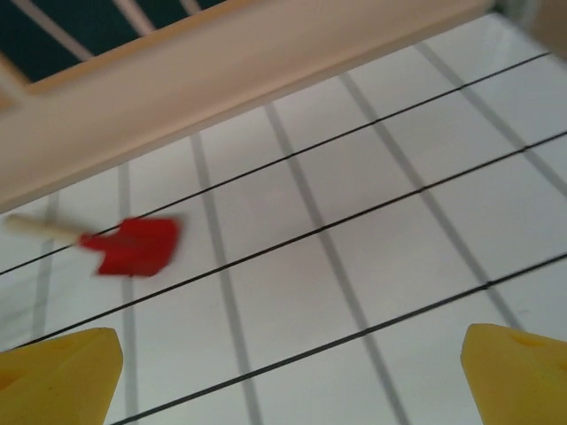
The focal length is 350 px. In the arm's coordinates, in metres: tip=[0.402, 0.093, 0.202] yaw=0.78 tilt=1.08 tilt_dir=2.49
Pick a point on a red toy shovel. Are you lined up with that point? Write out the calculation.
Red toy shovel: at (132, 248)
Spot straight below the gripper: (360, 411)
Gap right in the picture ≈ -0.210 m
Gap up in the picture ≈ 0.153 m
Picture right, in the arm's axes = (cos(yaw), sin(yaw)) = (cos(0.78), sin(0.78)) = (0.711, 0.703)
Picture up, in the arm's axes = (-sin(yaw), cos(yaw)) = (-0.703, 0.711)
Move = gap right * picture right + gap up * picture up = -0.210 * (0.711, 0.703) + 0.153 * (-0.703, 0.711) = (-0.257, -0.039) m
New position = tip + move = (0.402, 0.093) + (-0.257, -0.039) = (0.145, 0.054) m
Length of the move = sqrt((-0.257)^2 + (-0.039)^2) = 0.260 m
Lined up (within 0.02 m)? 0.260 >= 0.02, so no
